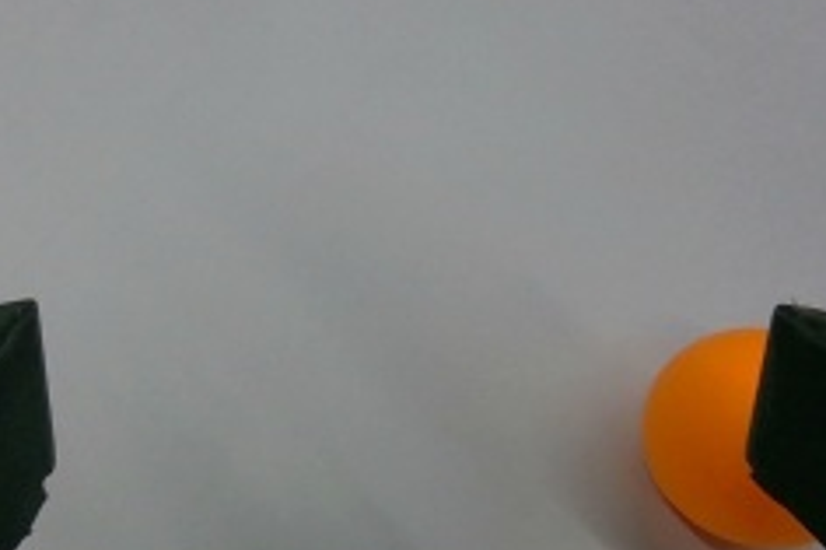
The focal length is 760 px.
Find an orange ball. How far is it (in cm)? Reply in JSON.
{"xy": [698, 404], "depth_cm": 13.5}
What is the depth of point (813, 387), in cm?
8.4
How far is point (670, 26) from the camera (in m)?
0.231
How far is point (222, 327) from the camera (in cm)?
17.2
